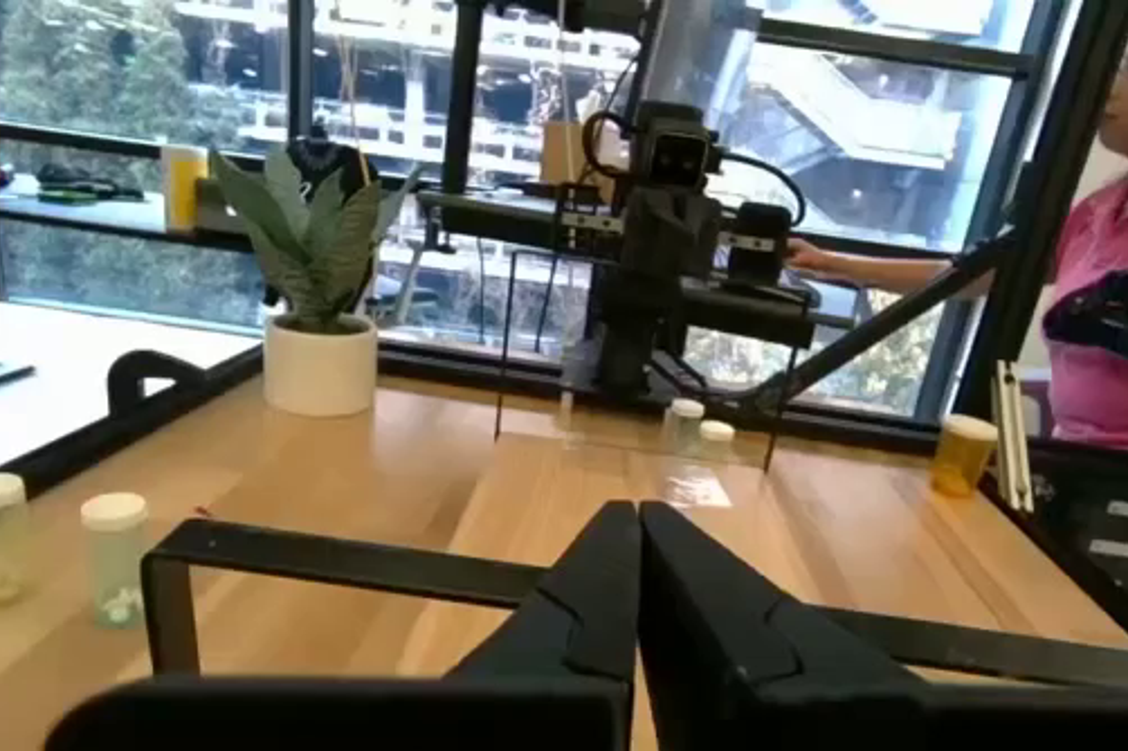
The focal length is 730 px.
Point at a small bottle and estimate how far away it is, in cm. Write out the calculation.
Location: (113, 513)
Edge pixels: (114, 493), (114, 626)
Size in the image = 626 - 493 = 133 px
Physical size ~ 6.6 cm
Distance = focal length * physical size / size in the image = 730 * 6.6 / 133 = 36.2 cm
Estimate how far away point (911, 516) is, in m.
0.608
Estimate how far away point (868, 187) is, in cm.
201.2
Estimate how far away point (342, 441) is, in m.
0.593
